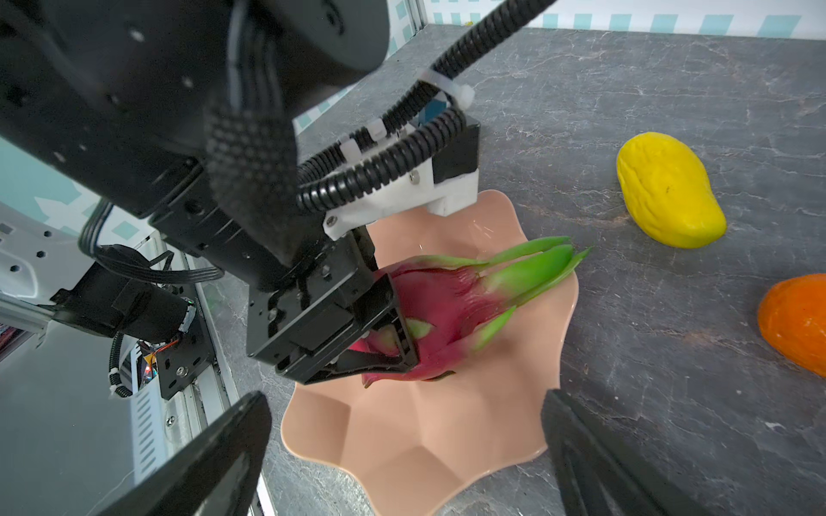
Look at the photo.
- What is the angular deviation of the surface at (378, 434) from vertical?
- 49°
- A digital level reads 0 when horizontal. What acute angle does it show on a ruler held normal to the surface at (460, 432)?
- 51°
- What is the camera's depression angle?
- 52°
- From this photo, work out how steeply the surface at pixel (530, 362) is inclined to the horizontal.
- 35°
